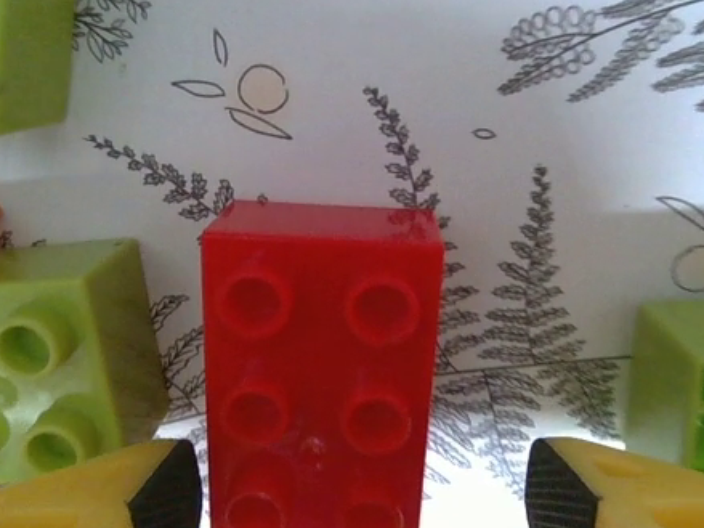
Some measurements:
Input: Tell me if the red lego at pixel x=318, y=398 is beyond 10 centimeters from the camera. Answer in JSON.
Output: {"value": false}
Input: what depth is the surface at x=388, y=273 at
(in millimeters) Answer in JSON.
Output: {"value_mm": 80}
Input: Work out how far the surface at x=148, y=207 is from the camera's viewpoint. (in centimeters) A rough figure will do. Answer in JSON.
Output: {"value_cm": 10}
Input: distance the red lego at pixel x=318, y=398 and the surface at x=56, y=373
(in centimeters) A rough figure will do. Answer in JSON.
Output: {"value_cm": 4}
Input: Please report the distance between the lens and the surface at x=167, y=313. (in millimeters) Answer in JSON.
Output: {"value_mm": 105}
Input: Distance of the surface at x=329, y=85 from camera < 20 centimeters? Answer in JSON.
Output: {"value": true}
